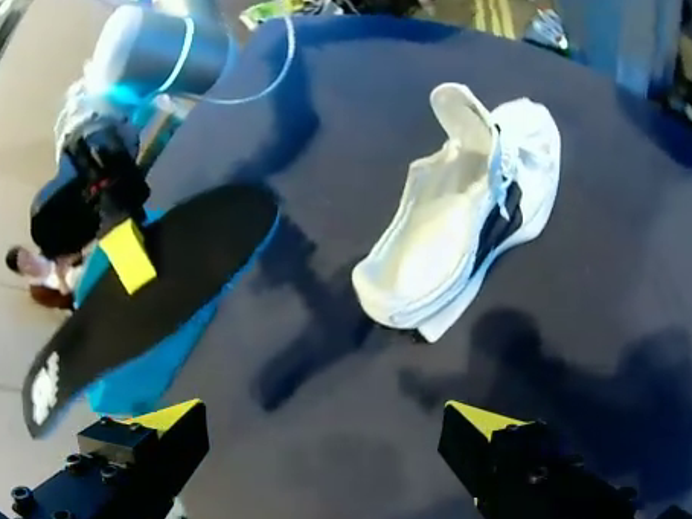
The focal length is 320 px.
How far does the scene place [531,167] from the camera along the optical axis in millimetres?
260

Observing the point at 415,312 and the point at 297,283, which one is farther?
the point at 297,283

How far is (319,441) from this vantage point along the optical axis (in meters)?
0.34

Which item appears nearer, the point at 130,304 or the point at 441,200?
the point at 130,304

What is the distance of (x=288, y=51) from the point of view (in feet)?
2.16

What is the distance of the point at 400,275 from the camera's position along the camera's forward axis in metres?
0.29

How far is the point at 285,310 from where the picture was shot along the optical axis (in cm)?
42.5

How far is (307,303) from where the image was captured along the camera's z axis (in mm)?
412

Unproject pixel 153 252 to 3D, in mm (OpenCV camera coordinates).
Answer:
(-118, -6, 173)

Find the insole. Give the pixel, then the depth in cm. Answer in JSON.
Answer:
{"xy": [153, 295], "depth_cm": 15.5}

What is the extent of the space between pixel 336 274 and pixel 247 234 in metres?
0.24

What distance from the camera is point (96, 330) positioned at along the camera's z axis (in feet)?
0.47

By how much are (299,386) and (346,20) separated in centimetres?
74.0

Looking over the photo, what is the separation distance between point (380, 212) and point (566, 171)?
0.23 m

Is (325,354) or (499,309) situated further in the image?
(325,354)

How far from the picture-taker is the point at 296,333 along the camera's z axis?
0.41 meters

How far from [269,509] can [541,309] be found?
42.4cm

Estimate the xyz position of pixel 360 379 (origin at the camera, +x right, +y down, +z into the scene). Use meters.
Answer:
(0.017, 0.134, 0.344)
